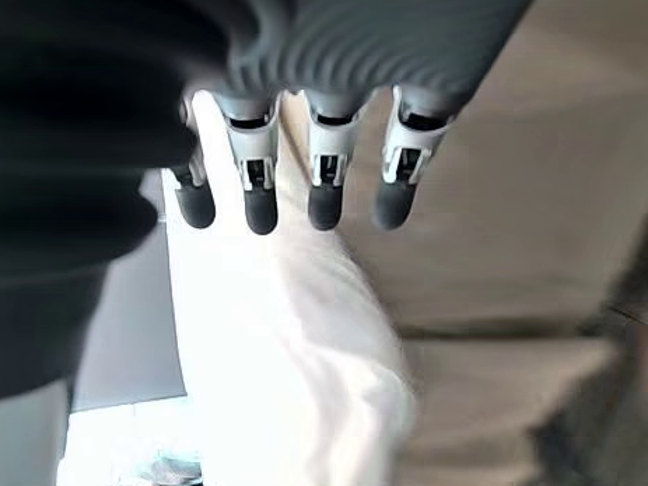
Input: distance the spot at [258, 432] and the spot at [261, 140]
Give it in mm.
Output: 395 millimetres
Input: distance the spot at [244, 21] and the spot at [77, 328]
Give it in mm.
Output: 54 millimetres
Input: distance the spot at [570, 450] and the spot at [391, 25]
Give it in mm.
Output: 902 millimetres
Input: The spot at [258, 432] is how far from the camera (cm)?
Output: 45.3 centimetres
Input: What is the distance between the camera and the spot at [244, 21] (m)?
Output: 0.070 metres
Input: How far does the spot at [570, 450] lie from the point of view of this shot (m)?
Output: 0.779 metres
